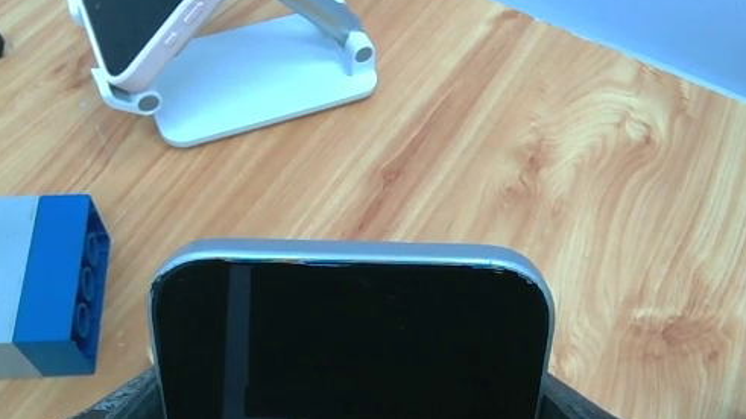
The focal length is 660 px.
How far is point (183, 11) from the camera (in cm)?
23.9
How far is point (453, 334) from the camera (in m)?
0.112
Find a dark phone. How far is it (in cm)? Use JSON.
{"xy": [353, 372], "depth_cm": 11.6}
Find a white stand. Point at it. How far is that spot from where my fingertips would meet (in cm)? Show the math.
Where the fingertips would meet: at (351, 376), depth ≈ 14.9 cm
White stand: at (281, 69), depth ≈ 32.6 cm
Ahead = object depth − fingertip depth = 32.6 − 14.9 = 17.7 cm
Right of the fingertips ≈ -3.7 cm
Down from the fingertips ≈ -13.2 cm
Straight-line distance = √(ahead² + right² + down²) = √(17.7² + (-3.7)² + (-13.2)²) = 22.4 cm
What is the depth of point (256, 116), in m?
0.311
